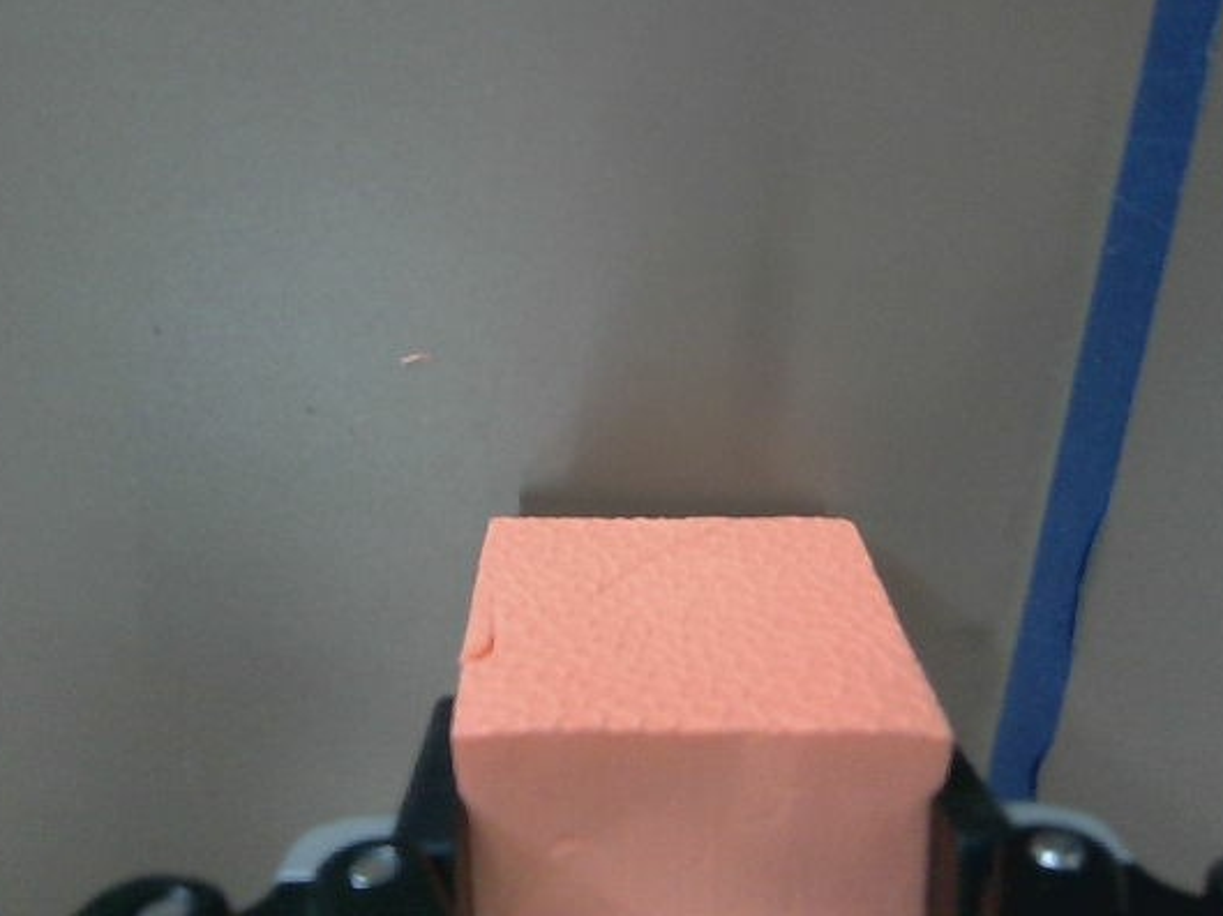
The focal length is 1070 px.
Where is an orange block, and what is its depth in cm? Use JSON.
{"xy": [702, 725], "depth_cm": 11.7}
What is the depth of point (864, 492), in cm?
17.3
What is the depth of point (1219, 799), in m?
0.18
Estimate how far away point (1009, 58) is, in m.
0.16
